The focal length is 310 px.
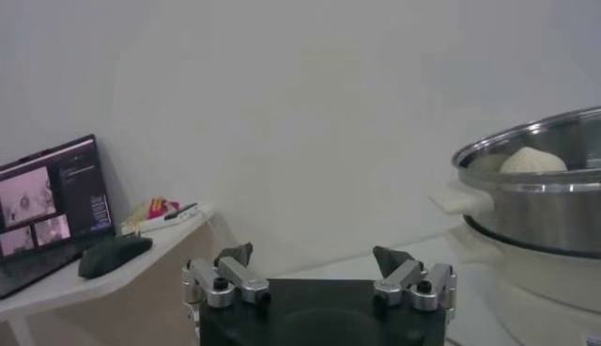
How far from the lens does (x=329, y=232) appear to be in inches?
27.41

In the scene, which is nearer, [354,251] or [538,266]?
[538,266]

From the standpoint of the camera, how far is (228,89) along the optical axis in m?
0.681

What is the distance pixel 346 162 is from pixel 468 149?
0.277 m

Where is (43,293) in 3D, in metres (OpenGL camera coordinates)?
(-0.374, -0.168, -0.446)

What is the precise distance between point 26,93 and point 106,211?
359mm

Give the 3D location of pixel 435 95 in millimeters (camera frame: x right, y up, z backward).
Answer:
(270, 166, -619)

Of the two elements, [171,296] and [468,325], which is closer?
[468,325]

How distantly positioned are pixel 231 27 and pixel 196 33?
0.263 feet

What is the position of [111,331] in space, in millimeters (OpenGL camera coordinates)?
(-512, -413, -830)

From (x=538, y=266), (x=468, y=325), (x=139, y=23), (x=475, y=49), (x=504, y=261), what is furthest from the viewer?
(x=139, y=23)

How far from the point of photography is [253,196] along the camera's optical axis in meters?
0.710

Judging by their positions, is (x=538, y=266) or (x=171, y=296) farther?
(x=171, y=296)

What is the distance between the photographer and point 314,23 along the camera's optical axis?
633 mm

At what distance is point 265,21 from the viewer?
25.45 inches

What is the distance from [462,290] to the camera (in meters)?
0.446

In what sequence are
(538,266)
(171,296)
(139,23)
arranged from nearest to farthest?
1. (538,266)
2. (139,23)
3. (171,296)

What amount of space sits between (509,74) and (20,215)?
1166 mm

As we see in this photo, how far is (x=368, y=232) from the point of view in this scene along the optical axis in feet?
2.242

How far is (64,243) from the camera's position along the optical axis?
0.750m

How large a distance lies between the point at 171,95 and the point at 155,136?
0.104 meters

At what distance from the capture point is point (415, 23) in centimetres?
60.4

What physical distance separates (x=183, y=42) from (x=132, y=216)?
0.401 m
